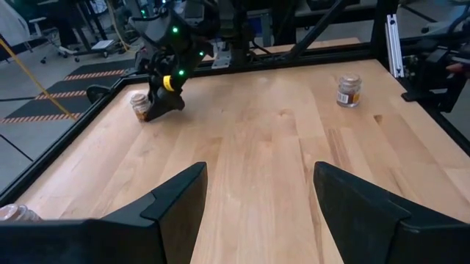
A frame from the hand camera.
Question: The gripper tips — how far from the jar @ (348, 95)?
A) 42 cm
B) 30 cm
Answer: A) 42 cm

